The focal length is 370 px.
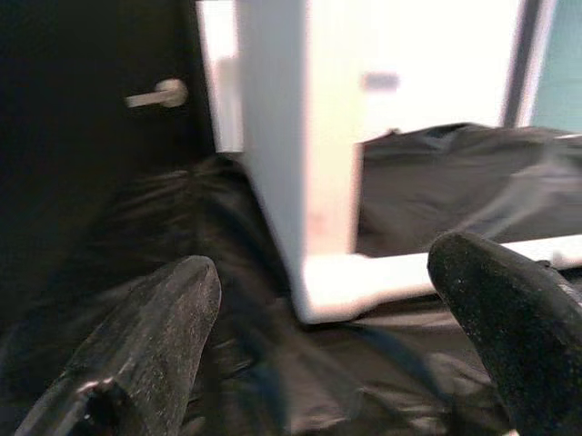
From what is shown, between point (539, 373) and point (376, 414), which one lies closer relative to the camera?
point (539, 373)

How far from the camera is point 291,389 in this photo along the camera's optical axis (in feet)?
0.752

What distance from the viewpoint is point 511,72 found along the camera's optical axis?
39.34 inches

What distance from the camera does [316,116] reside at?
0.240 metres

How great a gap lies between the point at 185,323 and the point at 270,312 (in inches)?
9.17

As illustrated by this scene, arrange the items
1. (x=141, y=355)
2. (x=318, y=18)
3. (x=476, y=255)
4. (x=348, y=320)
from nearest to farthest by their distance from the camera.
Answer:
1. (x=141, y=355)
2. (x=476, y=255)
3. (x=318, y=18)
4. (x=348, y=320)

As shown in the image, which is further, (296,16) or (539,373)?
(296,16)

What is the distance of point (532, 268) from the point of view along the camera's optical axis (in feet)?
0.240

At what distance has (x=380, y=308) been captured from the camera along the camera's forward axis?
0.991ft

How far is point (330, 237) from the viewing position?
28.0 cm

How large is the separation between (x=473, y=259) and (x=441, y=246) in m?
0.014

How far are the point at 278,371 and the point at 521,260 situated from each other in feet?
0.654

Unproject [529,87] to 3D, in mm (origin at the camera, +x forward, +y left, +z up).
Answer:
(1035, -653, 366)

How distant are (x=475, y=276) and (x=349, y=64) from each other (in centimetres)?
18.5

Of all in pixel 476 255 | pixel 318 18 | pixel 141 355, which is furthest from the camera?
pixel 318 18

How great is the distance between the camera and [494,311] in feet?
0.251

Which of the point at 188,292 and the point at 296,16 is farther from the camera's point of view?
the point at 296,16

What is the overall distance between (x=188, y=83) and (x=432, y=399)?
82.1 centimetres

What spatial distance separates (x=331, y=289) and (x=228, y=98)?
26.70 inches

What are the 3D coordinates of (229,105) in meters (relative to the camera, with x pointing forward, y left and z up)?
(0.849, 0.158, 0.257)

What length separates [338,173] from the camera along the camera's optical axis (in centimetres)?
26.2

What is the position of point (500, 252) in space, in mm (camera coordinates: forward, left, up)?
(81, -45, -8)

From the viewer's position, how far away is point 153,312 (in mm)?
69
